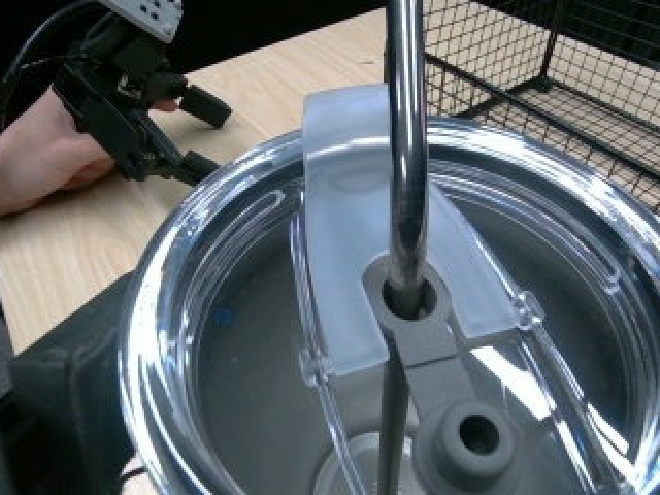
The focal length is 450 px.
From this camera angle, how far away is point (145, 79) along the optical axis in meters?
0.341

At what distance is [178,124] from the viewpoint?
43.4cm

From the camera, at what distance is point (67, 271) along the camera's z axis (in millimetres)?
320

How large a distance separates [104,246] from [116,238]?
0.39 inches

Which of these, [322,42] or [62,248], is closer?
[62,248]

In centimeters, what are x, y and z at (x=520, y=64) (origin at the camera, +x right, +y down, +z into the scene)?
(20.5, -19.6, 46.5)

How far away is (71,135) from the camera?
32.3 centimetres

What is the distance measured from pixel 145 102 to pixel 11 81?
84 millimetres

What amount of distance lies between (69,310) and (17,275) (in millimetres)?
57

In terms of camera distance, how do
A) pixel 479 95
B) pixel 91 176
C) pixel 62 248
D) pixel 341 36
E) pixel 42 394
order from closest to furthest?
pixel 42 394, pixel 62 248, pixel 91 176, pixel 479 95, pixel 341 36

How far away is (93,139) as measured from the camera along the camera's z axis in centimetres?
31.4

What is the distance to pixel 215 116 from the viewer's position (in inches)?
16.12

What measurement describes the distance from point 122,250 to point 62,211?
7.4 cm

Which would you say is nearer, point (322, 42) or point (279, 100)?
point (279, 100)

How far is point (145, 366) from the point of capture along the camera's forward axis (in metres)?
0.068

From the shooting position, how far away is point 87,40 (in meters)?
0.304

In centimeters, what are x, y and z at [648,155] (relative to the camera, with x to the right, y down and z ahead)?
(26.1, -7.5, 34.8)

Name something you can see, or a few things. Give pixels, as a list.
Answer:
- clear lid (234, 310)
- metal straw (405, 133)
